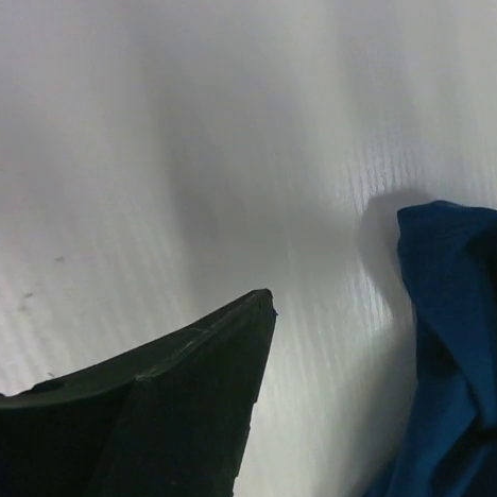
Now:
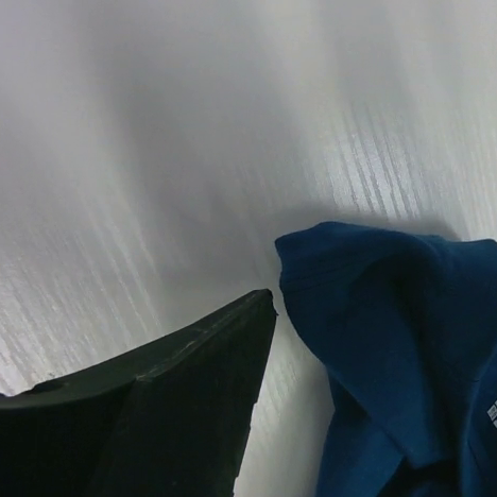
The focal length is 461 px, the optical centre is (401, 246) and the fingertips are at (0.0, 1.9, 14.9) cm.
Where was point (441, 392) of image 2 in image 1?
out of view
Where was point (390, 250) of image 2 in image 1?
[491, 225]
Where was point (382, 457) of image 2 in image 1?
[462, 411]
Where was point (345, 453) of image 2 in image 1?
[436, 402]
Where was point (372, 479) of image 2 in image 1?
[451, 431]
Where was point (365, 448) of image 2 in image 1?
[453, 399]
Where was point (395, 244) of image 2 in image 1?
[495, 221]
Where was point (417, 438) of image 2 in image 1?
[489, 399]
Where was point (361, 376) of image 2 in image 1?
[455, 332]
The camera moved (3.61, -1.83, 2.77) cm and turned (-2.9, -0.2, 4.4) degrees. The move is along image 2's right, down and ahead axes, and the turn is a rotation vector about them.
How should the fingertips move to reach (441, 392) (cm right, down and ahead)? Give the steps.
Same point in image 1: out of view, so can't triangulate
Depth by eye ≈ 17.2 cm
Right of the camera = (x − centre x) × depth ÷ focal length = (441 − 401) × 17.2 ÷ 461 = 1.5 cm
Down from the camera = (y − centre y) × depth ÷ focal length = (392 − 246) × 17.2 ÷ 461 = 5.4 cm
Offset = (right, down, depth) − fingertips = (1.5, 5.4, 17.2) − (0.0, 1.9, 14.9) = (1.5, 3.5, 2.3) cm
Between the fingers? no
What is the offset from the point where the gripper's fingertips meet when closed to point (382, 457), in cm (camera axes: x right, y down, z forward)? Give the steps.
Same point in image 1: (462, 411)
Lens distortion: small
With the camera's turn undone = (462, 411) rotated by (2.9, 0.2, -4.4) degrees = (474, 380)
Parallax in x = 474 − 382 = 92 px
Pixels from centre = 474 − 401 = 73 px
Depth = (focal length × move right − pixels from centre × move ahead) ÷ parallax = (461 × 3.61 − 73 × 2.77) ÷ 92 = (1664.21 − 202.21) ÷ 92 = 1462 ÷ 92 = 15.9 cm
Right of the camera = (x − centre x) × depth ÷ focal length = (382 − 401) × 15.9 ÷ 461 = -0.7 cm
Down from the camera = (y − centre y) × depth ÷ focal length = (457 − 246) × 15.9 ÷ 461 = 7.3 cm
Offset = (right, down, depth) − fingertips = (-0.7, 7.3, 15.9) − (0.0, 1.9, 14.9) = (-0.7, 5.4, 1.0) cm
Between the fingers? no
